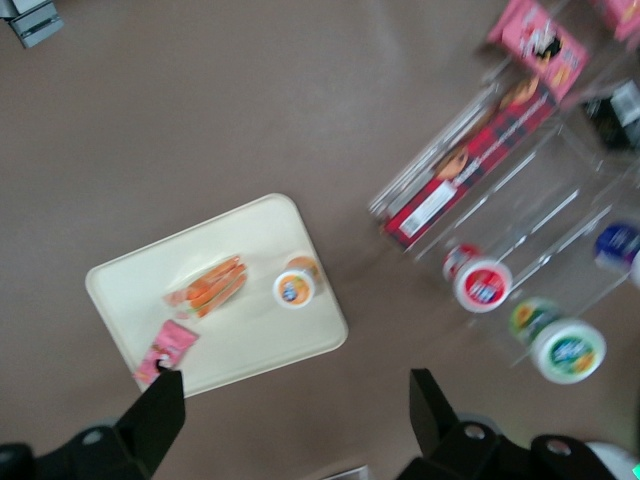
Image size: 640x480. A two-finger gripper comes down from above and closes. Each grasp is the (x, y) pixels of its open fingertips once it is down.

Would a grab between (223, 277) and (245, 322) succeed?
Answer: No

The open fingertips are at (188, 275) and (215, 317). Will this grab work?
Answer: Yes

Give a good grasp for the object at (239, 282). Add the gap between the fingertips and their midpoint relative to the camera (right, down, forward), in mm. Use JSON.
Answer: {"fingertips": [[186, 268], [223, 320]], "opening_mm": 90, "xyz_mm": [-168, 77, 542]}

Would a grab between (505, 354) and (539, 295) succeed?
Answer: No

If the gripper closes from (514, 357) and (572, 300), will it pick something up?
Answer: Yes

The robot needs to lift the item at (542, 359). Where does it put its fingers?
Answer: [[524, 366], [589, 314]]

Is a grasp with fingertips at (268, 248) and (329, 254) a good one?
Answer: No

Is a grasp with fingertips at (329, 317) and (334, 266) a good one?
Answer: No

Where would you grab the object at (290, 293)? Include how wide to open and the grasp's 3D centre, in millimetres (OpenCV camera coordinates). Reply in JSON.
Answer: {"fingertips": [[273, 270], [320, 293]], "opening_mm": 75, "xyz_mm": [-38, 59, 549]}

